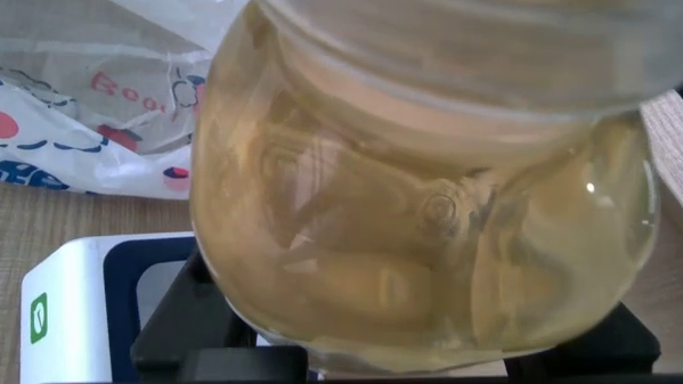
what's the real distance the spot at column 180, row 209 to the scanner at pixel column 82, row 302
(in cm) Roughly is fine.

Approx. 11 centimetres

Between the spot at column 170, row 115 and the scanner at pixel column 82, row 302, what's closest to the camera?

The scanner at pixel column 82, row 302

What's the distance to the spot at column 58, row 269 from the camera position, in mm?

Approx. 140 millimetres

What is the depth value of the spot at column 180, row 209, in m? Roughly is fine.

Approx. 0.24 metres

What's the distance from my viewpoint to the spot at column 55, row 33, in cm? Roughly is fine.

Approx. 23 centimetres

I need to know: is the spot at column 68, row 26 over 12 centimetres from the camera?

Yes

